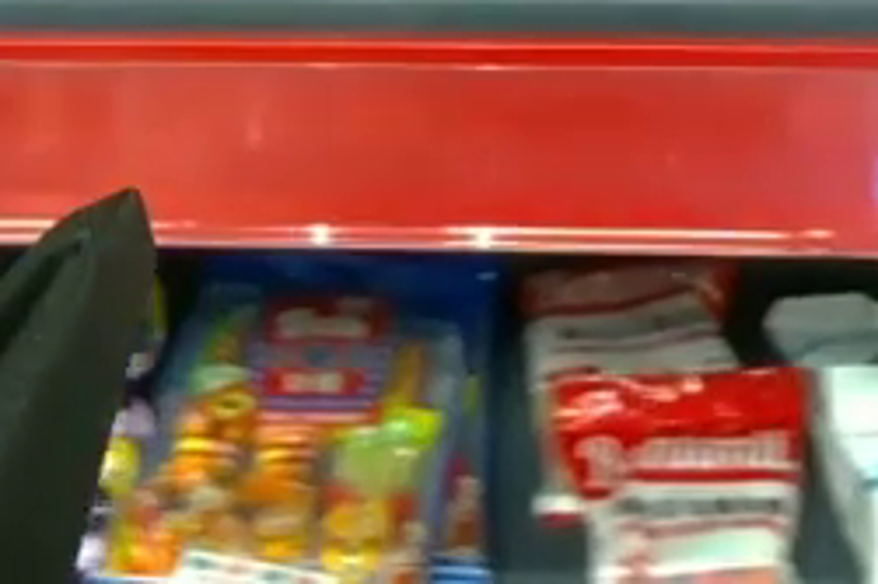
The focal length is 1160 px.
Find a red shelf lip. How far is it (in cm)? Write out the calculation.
Position in the image: (536, 145)
Opposite edges: (516, 244), (519, 38)
Apparent span = sqrt((519 - 516)^2 + (244 - 38)^2) = 206 px
Real span: about 3.5 cm
Depth = focal length * real span / apparent span = 1160 * 3.5 / 206 = 19.7 cm
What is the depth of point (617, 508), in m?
0.468
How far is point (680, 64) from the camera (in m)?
0.189
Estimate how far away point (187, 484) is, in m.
0.472
